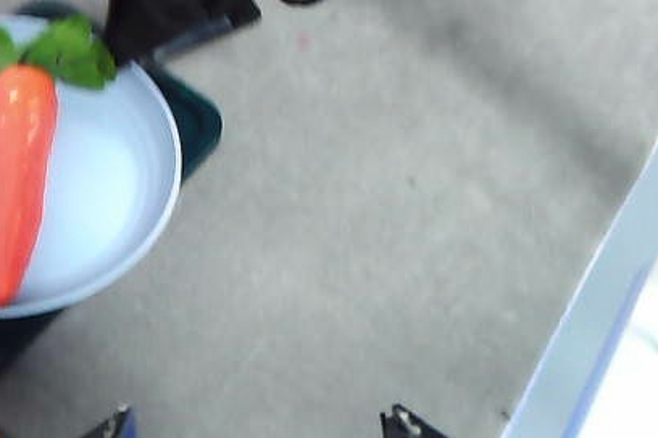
The alignment correction needed for the green vegetable at pixel (65, 50) in the gripper frame is 118 mm left and 49 mm up.
The gripper's remaining advance to be level with the green vegetable at pixel (65, 50) is 348 mm.
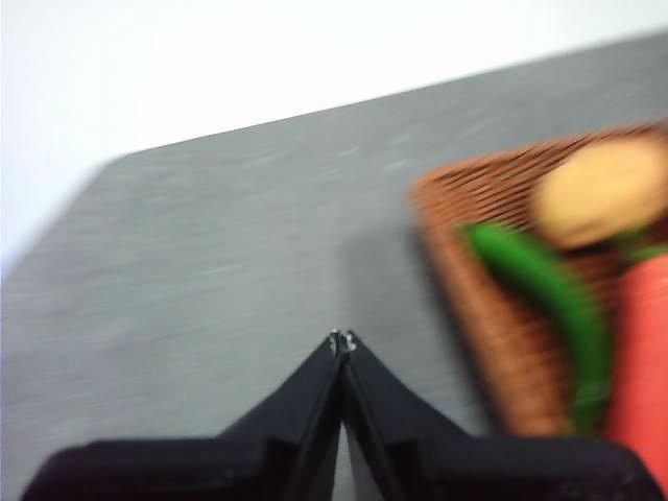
The alignment correction needed for the carrot in the gripper frame is 127 mm right and 69 mm down.
The gripper's remaining advance to be level with the green pepper is 150 mm.
